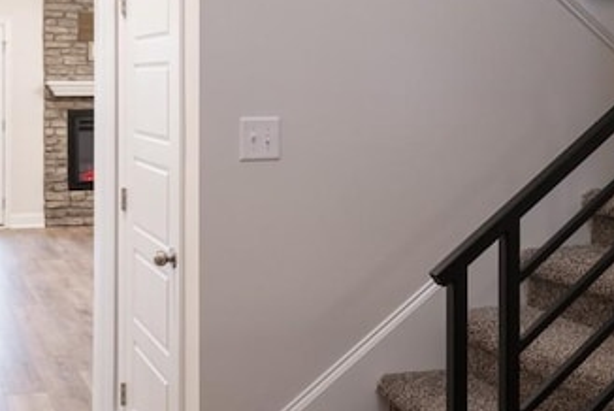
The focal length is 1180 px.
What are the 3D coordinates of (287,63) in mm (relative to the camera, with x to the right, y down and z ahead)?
(-58, -412, 3445)

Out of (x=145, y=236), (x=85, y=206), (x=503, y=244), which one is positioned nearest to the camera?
(x=503, y=244)

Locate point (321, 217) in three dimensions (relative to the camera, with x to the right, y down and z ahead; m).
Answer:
(0.04, 0.04, 3.50)

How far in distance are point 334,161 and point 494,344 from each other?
710 mm

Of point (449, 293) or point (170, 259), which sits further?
point (170, 259)

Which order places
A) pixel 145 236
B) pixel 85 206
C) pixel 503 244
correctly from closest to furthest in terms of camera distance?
pixel 503 244 < pixel 145 236 < pixel 85 206

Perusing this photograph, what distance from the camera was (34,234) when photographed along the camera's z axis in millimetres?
11767

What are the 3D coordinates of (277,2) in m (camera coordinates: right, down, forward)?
(-0.08, -0.58, 3.42)

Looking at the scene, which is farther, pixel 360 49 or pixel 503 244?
pixel 360 49

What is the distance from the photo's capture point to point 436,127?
360 centimetres

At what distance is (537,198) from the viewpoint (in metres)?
2.44

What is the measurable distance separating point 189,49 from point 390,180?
0.71m

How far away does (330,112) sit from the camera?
350 centimetres

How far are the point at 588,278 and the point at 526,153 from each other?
1.25m

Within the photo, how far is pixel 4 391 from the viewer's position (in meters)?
5.64

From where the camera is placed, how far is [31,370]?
6.05m

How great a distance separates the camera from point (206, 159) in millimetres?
3369

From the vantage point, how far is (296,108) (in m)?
3.46

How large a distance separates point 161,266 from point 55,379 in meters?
2.33

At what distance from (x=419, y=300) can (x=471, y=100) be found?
628mm

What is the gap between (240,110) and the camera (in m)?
3.39

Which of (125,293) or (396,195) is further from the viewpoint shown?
(125,293)

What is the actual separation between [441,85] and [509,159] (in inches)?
12.4
